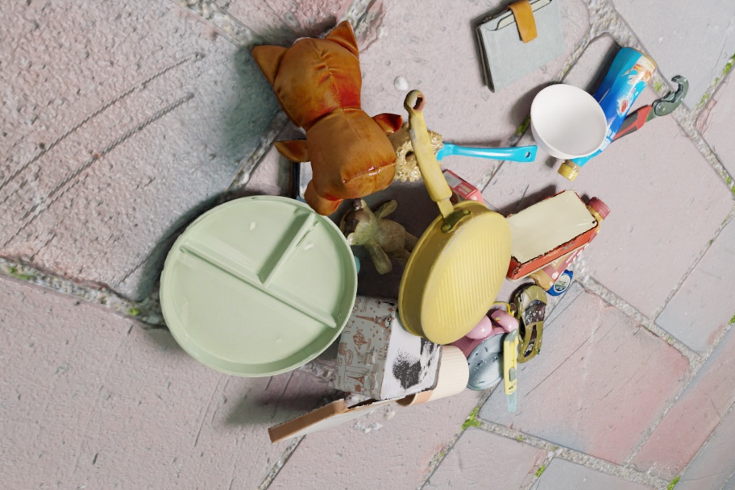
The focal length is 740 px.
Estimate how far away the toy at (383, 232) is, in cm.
100.5
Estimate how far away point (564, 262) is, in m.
1.212
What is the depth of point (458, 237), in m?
0.898
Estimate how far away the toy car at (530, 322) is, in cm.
129.5
